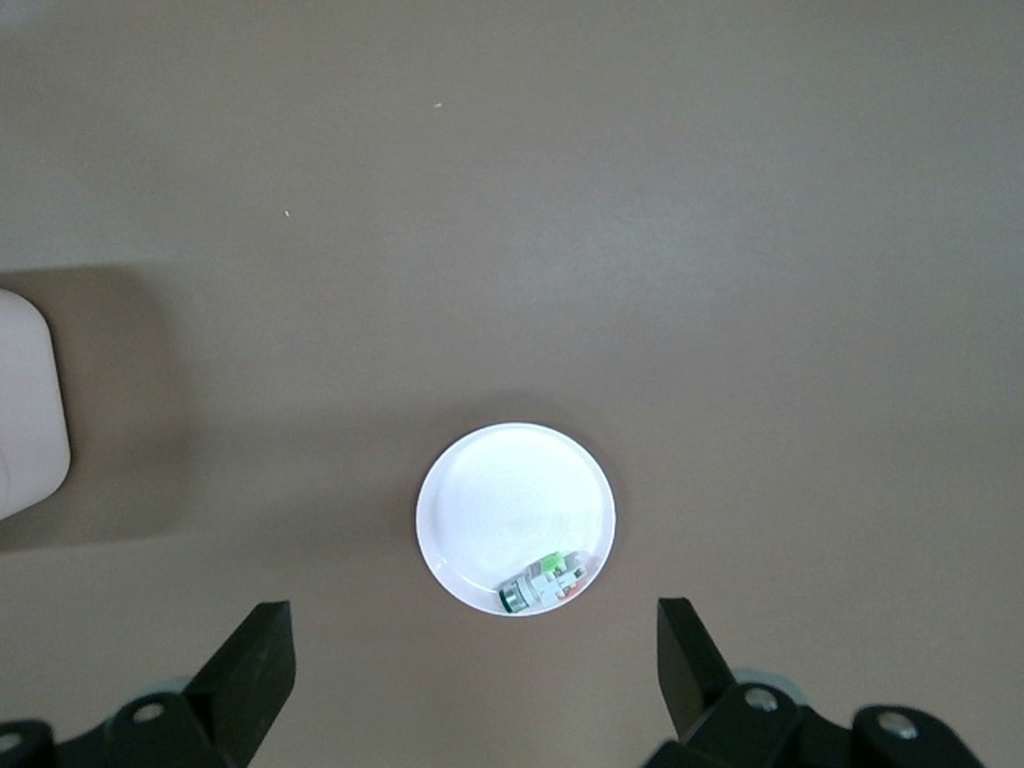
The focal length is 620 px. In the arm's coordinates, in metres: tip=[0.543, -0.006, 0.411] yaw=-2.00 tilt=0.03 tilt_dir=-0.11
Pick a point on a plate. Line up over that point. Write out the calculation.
Plate: at (512, 504)
Spot straight below the gripper: (504, 411)
Error right in the picture ≈ 0.006 m
Error up in the picture ≈ -0.088 m
Picture right, in the arm's axes = (cos(yaw), sin(yaw)) = (cos(-2.00), sin(-2.00)) = (-0.416, -0.909)
Picture up, in the arm's axes = (-sin(yaw), cos(yaw)) = (0.909, -0.416)
Move = error right × picture right + error up × picture up = 0.006 × (-0.416, -0.909) + (-0.088) × (0.909, -0.416) = (-0.082, 0.031) m
Target = tip + move = (0.543, -0.006) + (-0.082, 0.031) = (0.461, 0.025) m
Length of the move = √((-0.082)² + 0.031²) = 0.088 m
Lined up to begin with (within 0.02 m)? 0.088 ≥ 0.02, so no
